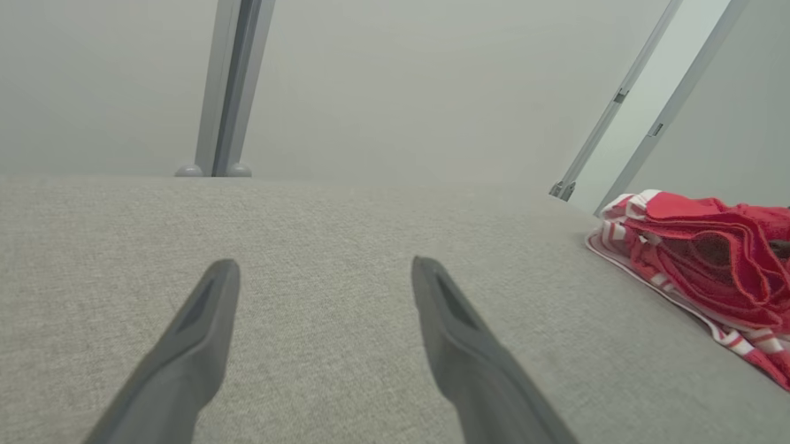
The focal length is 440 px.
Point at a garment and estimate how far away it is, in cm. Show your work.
Location: (684, 241)
Edges: (691, 312), (763, 207)
Span in the image = sqrt((763 - 691)^2 + (312 - 207)^2) = 127 px
Physical span ≈ 9.3 cm
Distance from the camera = focal length * physical span / span in the image = 440 * 9.3 / 127 = 32.2 cm
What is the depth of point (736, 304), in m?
0.31
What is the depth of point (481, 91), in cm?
82.8
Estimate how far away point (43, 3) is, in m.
0.41
